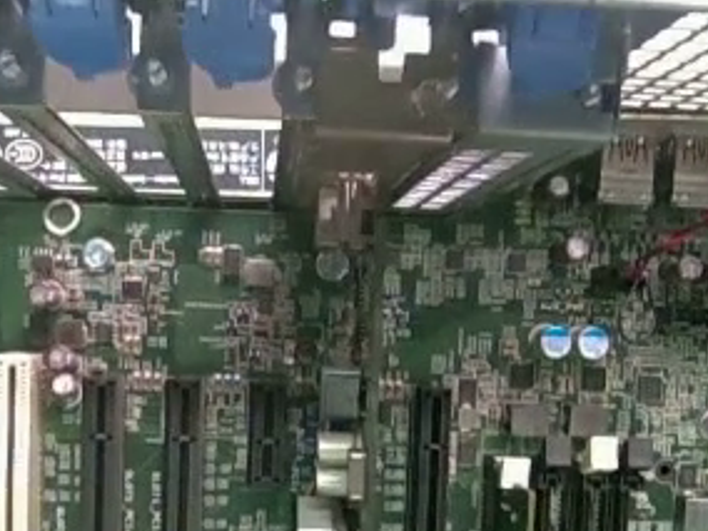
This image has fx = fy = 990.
Using depth, how far is the spot at pixel 145,73 from the spot at pixel 604,258? Round it. Spell it out.
Answer:
Fifteen centimetres.
Using depth, how far is the green motherboard at 200,317 from the spot at pixel 676,6? Round it. Spell it out.
Answer:
Sixteen centimetres.
Using depth, how far is the spot at pixel 130,285 from the spot at pixel 459,410? Round it. Spell it out.
Answer:
Nine centimetres.
